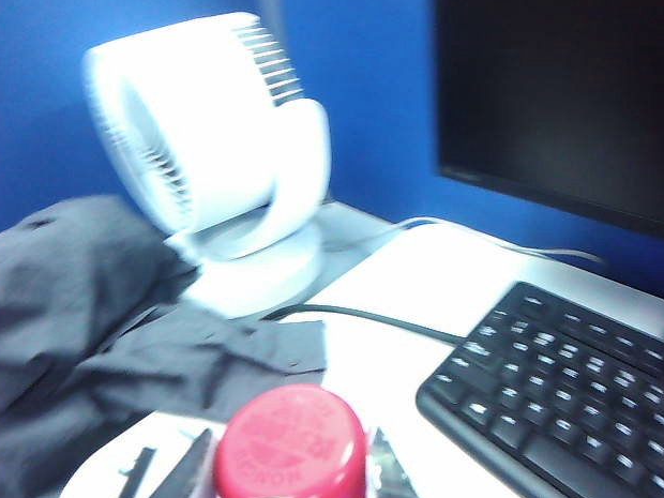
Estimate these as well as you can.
| viewer distance to the cap | 8.9 cm |
| the point at column 427, row 198/the point at column 17, row 363 closer to camera | the point at column 17, row 363 |
| the point at column 253, row 253 distance from viewpoint | 56.1 cm |
